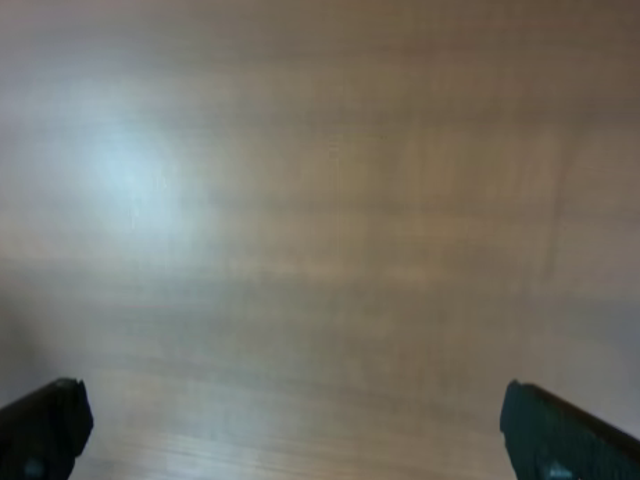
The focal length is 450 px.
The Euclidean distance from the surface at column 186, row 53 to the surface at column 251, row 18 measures 56 mm.
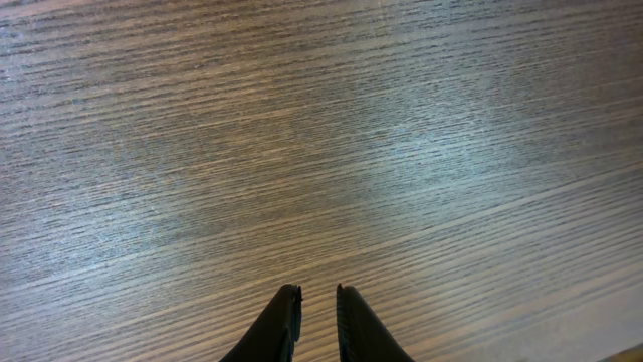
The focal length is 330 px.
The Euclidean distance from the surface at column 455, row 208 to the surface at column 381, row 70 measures 85 mm.
